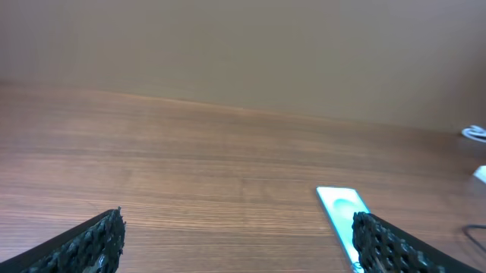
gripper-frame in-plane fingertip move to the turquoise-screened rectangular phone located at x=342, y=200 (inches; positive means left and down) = [-5.9, 7.1]
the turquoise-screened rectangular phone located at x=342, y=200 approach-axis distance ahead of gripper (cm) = 22.4
